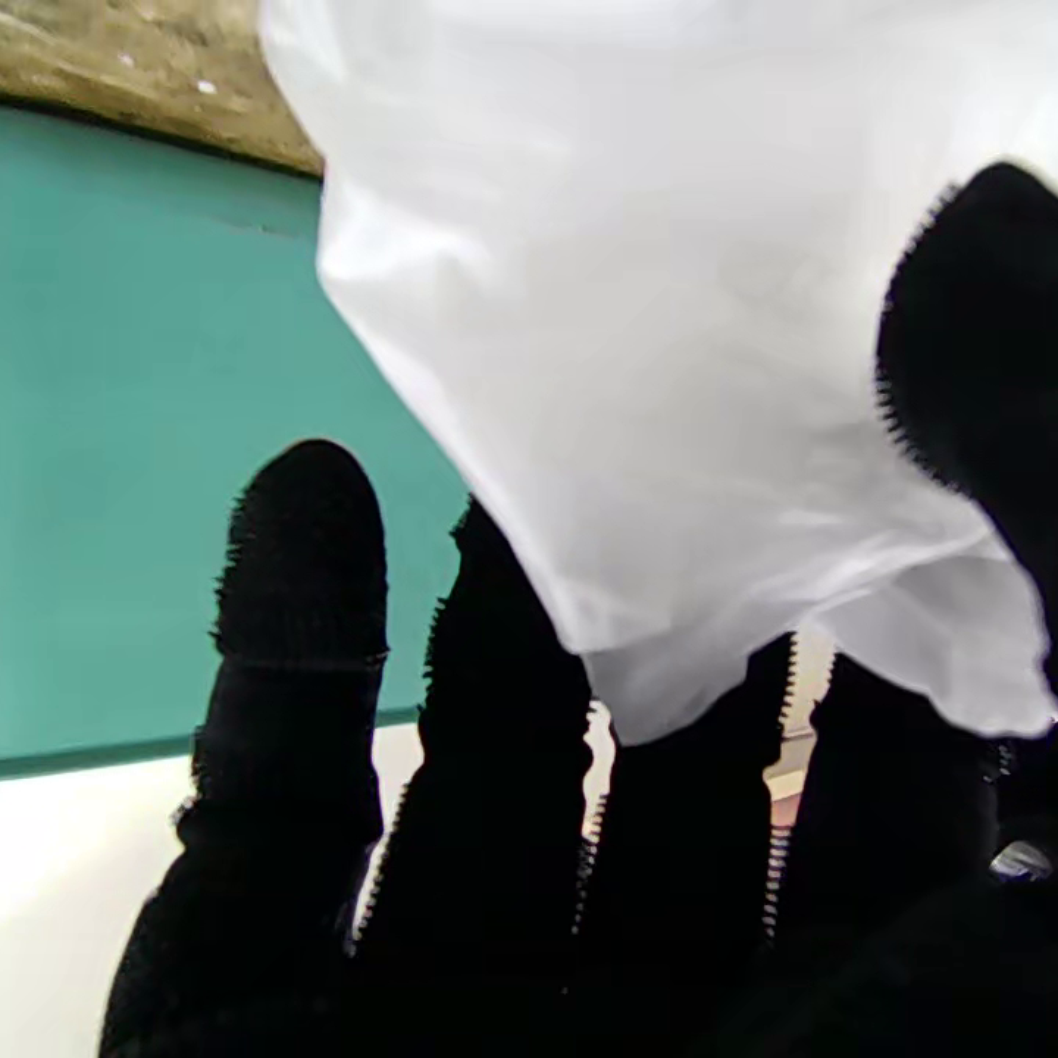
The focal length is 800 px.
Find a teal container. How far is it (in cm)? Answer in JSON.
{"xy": [66, 443], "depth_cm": 17.8}
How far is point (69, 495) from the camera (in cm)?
17.9
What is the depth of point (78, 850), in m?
0.531
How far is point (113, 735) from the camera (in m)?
0.186
